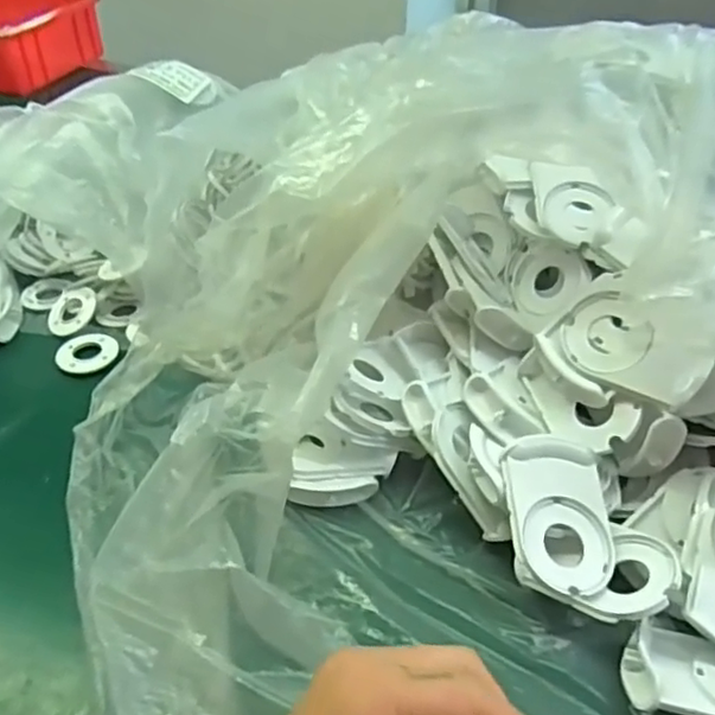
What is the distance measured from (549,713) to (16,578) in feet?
0.992

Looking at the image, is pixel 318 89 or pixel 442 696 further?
pixel 318 89

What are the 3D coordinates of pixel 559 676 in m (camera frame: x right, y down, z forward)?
(0.102, 0.161, 0.361)

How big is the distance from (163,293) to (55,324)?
10.4 cm

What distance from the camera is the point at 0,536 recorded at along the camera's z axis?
1.438ft

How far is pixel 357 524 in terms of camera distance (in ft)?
1.436

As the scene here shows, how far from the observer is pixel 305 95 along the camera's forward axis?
19.85 inches

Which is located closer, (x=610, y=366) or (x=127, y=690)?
(x=127, y=690)

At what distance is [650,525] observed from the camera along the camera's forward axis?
1.315 ft

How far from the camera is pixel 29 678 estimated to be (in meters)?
0.367

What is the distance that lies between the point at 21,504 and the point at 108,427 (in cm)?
6.8

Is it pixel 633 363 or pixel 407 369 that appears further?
pixel 407 369

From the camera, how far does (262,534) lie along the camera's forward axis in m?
0.380

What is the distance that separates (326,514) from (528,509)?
0.424 feet

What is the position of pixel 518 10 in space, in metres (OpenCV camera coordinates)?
(0.348, -0.749, 1.498)

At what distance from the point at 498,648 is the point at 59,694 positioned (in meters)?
0.222

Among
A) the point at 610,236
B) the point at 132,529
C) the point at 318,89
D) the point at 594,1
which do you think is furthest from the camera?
the point at 594,1

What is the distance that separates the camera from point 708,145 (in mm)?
430

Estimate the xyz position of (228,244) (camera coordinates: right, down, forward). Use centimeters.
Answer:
(-8.4, -7.3, 45.9)

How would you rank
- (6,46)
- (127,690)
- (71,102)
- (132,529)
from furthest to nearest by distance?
(6,46), (71,102), (132,529), (127,690)

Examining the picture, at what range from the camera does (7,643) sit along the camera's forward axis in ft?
1.266

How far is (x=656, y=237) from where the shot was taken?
382 millimetres

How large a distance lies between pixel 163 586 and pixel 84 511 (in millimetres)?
89
